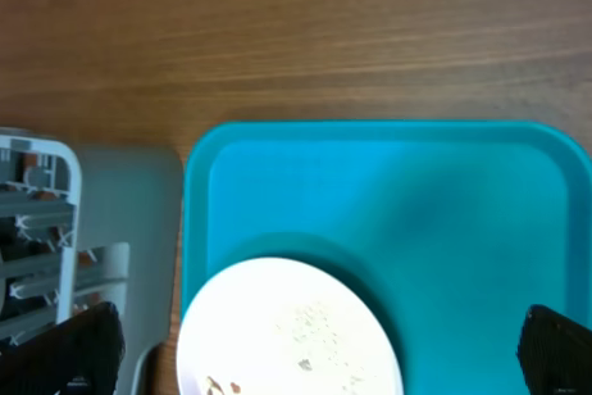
How far ahead along the tool axis is the teal tray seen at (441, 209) from the TCP? Answer: Approximately 191 millimeters
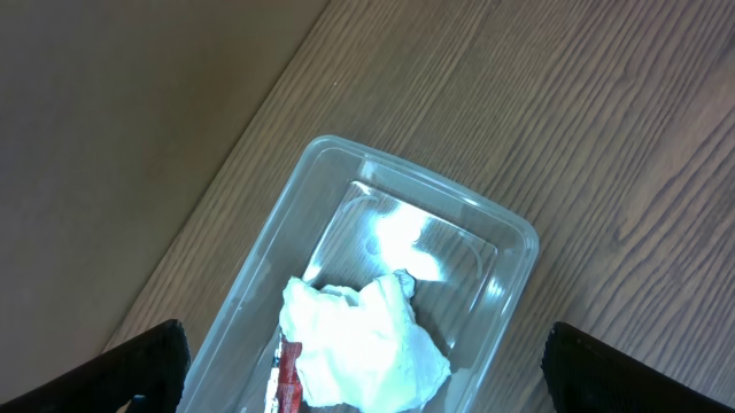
How far ahead along the tool axis is the white napkin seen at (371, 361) from the TCP? Answer: Approximately 159 millimeters
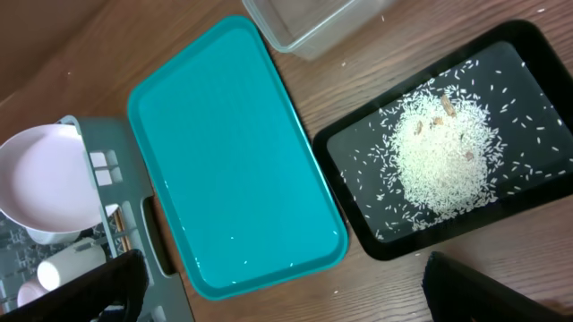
How far ahead along the tool axis is the teal tray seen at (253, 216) from the TCP? Answer: Approximately 322 millimeters
